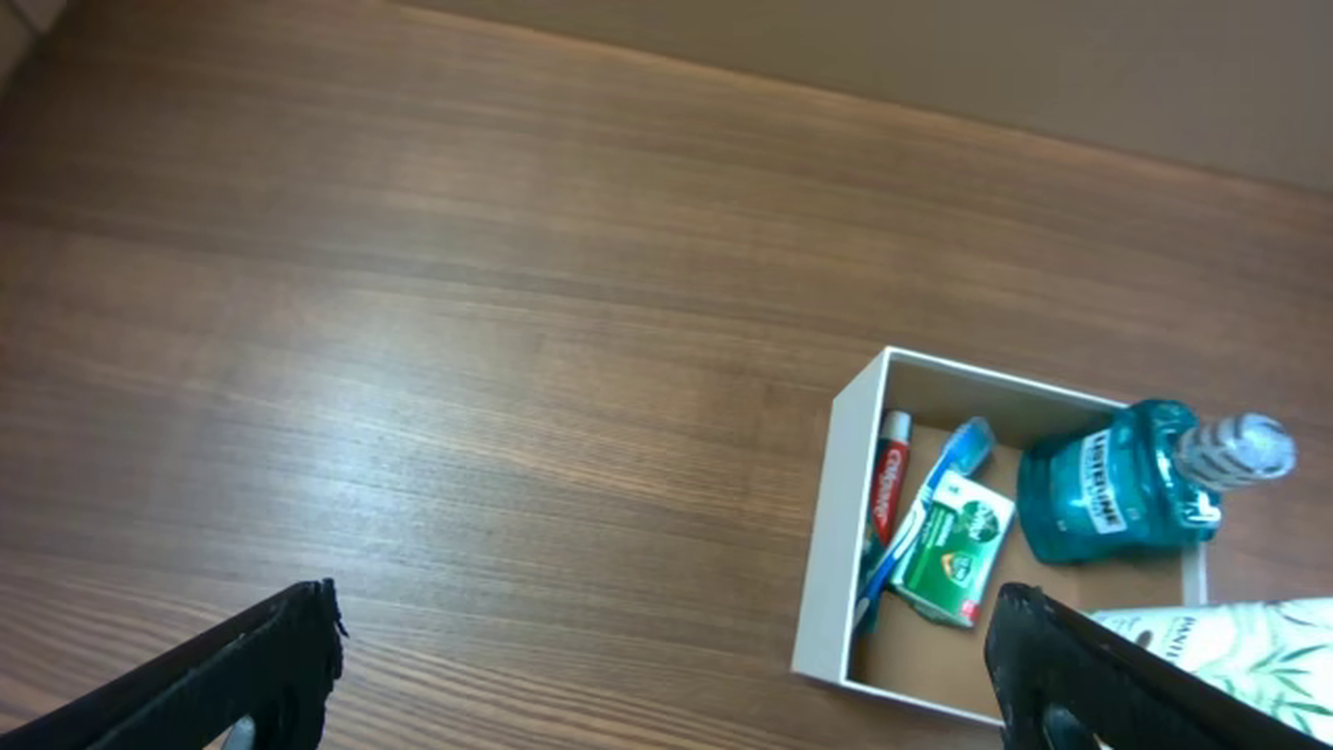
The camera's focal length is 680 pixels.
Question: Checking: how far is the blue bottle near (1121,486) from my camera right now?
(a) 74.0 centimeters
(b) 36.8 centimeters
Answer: b

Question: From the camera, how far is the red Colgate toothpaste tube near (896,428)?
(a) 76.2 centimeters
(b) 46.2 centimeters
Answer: b

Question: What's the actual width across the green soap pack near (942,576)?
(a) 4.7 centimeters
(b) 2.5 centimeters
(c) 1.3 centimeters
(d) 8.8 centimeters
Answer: a

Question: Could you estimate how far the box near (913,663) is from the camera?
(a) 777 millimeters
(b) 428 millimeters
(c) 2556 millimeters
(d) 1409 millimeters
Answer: b

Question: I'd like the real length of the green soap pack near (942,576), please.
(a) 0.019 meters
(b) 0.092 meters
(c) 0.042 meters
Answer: b

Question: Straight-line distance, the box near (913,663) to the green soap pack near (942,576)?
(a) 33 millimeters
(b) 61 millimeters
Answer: b

